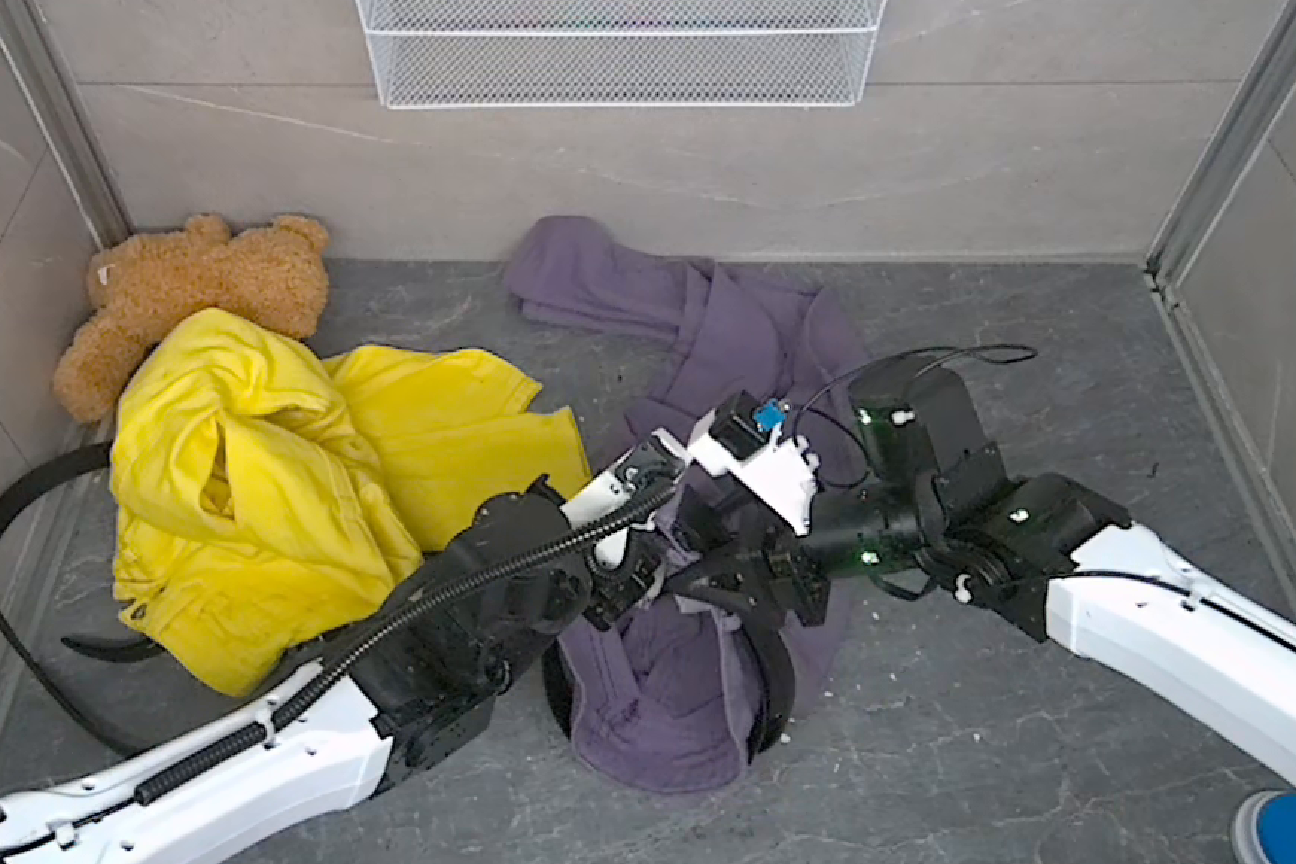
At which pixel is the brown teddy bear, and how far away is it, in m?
(279, 274), 1.088 m
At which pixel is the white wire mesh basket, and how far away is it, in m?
(481, 30), 0.951 m
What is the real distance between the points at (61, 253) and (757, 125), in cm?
72.7
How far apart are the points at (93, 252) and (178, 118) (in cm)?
19.9
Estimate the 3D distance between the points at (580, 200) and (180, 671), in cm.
61.8
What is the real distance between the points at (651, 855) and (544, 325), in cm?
55.0
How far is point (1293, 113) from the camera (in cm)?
107.2
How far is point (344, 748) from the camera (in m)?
0.539
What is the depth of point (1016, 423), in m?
1.099
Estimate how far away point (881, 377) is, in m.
0.660
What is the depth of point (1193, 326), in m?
1.247
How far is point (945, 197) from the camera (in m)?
1.206
